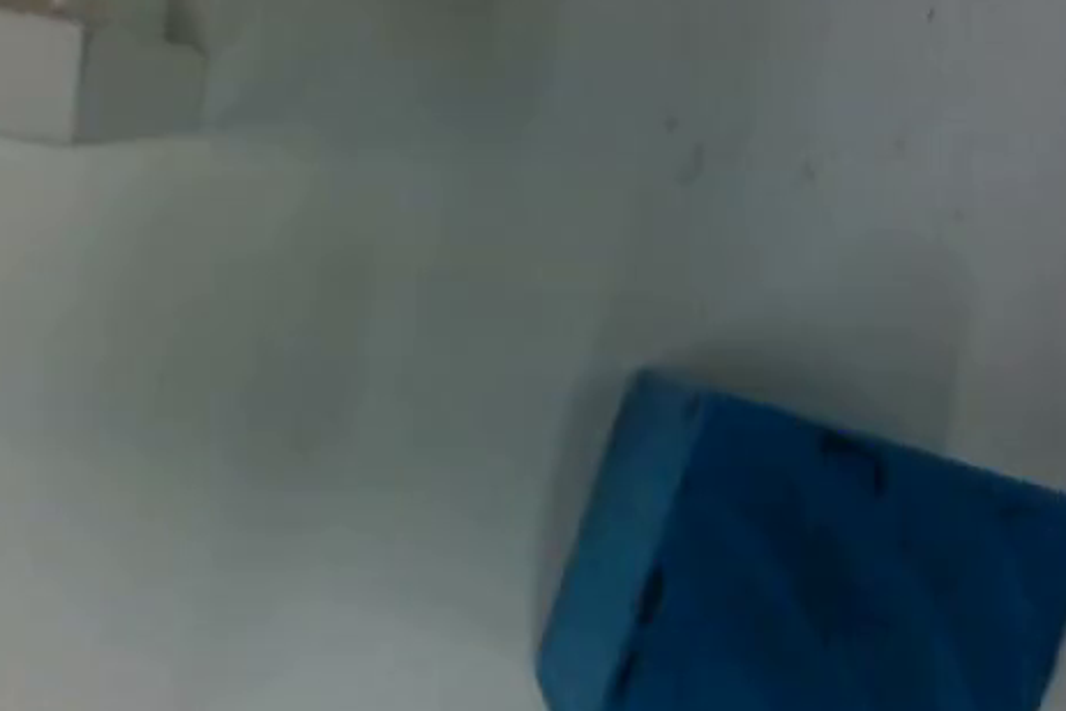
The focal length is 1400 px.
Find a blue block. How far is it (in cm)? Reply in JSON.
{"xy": [806, 629], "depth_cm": 16.3}
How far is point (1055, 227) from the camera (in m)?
0.204
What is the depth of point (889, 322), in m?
0.206
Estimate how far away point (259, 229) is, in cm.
20.3
